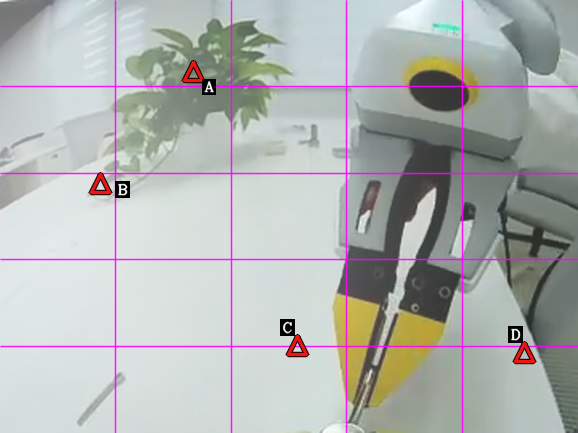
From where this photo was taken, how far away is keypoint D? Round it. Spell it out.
twenty centimetres
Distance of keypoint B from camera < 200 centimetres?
yes
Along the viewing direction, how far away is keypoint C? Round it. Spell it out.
twenty-four centimetres
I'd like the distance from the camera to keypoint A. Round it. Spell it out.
sixty-six centimetres
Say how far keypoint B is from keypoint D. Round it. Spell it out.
ninety-two centimetres
